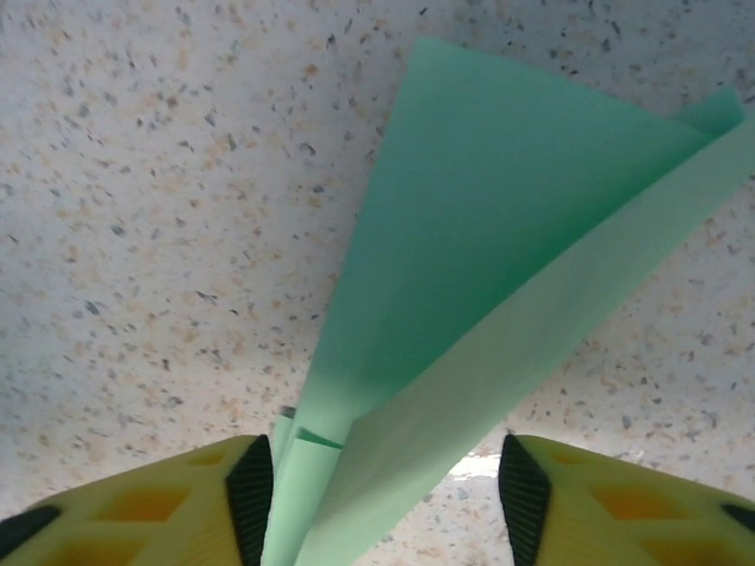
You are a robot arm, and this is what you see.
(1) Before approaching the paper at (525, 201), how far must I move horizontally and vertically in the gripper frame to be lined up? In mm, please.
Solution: 32 right, 43 up
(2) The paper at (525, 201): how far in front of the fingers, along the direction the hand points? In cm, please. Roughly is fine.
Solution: 4
